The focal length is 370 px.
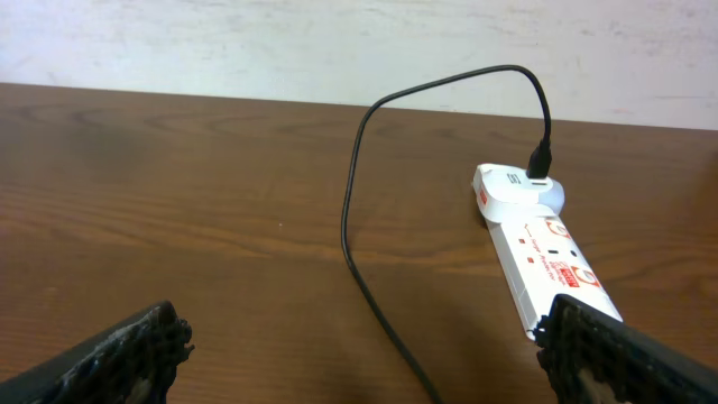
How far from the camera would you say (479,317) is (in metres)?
0.267

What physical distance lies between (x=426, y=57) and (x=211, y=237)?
40.2cm

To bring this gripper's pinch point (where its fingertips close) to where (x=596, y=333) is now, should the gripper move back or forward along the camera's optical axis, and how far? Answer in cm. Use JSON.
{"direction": "back", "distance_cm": 2.0}

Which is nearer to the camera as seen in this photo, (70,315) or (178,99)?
(70,315)

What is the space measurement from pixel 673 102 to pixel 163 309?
0.727m

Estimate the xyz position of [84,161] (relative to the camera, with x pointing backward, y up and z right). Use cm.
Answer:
(-42.2, 4.5, -31.7)

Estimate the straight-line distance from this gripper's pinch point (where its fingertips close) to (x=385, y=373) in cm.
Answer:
15.6

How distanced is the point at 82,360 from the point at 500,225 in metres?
0.312

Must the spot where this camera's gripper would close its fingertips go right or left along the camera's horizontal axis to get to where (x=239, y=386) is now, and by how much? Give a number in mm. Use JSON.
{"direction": "left", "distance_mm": 70}

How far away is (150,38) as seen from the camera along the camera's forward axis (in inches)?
21.46

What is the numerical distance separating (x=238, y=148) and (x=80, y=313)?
0.831ft

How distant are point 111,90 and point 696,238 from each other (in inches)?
31.69

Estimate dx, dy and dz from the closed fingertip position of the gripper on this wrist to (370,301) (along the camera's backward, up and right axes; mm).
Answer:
(-178, -41, 11)

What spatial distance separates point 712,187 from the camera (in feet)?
1.388

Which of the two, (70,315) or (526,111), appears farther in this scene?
(526,111)

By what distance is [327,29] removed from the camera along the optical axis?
526 millimetres

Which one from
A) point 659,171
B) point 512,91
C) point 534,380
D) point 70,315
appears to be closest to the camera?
point 534,380

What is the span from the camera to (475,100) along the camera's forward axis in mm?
575

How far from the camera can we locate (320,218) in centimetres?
35.3

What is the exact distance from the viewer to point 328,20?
0.518 m

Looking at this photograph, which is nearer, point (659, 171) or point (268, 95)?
point (659, 171)

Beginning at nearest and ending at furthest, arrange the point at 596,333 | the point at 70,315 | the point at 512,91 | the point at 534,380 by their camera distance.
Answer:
the point at 596,333 < the point at 534,380 < the point at 70,315 < the point at 512,91

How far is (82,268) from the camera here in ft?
0.951

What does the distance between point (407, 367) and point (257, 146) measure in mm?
332

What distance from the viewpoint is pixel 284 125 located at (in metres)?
0.518

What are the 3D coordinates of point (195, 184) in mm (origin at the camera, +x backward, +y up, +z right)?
(-390, 16, -172)

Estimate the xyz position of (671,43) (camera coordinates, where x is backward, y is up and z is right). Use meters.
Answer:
(-0.503, 0.218, 0.440)
